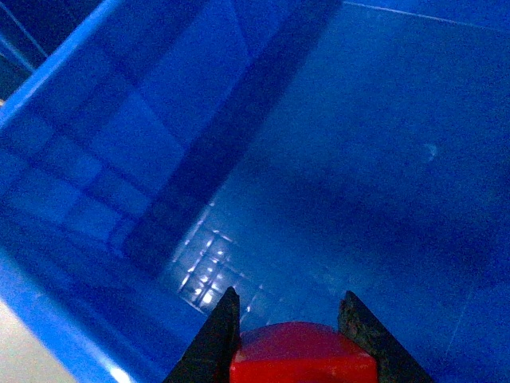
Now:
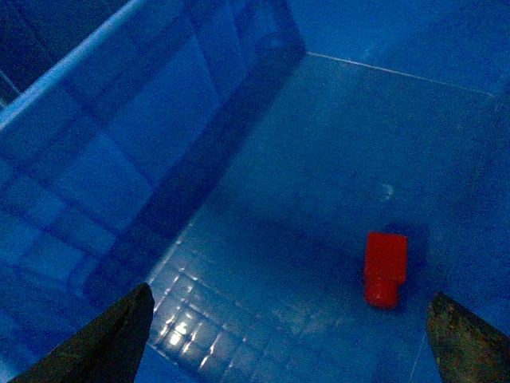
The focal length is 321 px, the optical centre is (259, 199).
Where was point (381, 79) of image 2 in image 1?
[426, 28]
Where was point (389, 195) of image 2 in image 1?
[432, 155]
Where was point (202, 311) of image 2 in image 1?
[238, 272]
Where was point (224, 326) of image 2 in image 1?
[260, 287]
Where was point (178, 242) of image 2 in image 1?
[212, 204]
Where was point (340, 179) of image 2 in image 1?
[379, 138]
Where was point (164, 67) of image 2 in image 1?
[194, 20]
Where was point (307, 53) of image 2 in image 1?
[344, 2]
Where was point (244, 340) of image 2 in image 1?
[281, 300]
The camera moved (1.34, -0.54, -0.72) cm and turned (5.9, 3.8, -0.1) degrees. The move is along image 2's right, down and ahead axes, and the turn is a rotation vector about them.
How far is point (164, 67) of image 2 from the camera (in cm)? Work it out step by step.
Same point in image 1: (194, 20)
Lens distortion: small
Corrected for the turn = (194, 20) rotated by (-5.9, -3.8, 0.1) degrees = (176, 59)
Disparity in x = 176 - 164 = 12 px
Pixels from centre = 176 - 259 = -83 px
Depth = (focal length × move right - pixels from centre × move ahead) / disparity = (321 × 1.34 - (-83) × (-0.72)) / 12 = (430.14 - 59.76) / 12 = 370.38 / 12 = 30.9 cm
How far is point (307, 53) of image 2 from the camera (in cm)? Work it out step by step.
Same point in image 1: (344, 2)
Lens distortion: small
Corrected for the turn = (344, 2) rotated by (-5.9, -3.8, 0.1) degrees = (318, 48)
Disparity in x = 318 - 307 = 11 px
Pixels from centre = 318 - 259 = 59 px
Depth = (focal length × move right - pixels from centre × move ahead) / disparity = (321 × 1.34 - 59 × (-0.72)) / 11 = (430.14 - (-42.48)) / 11 = 472.62 / 11 = 43.0 cm
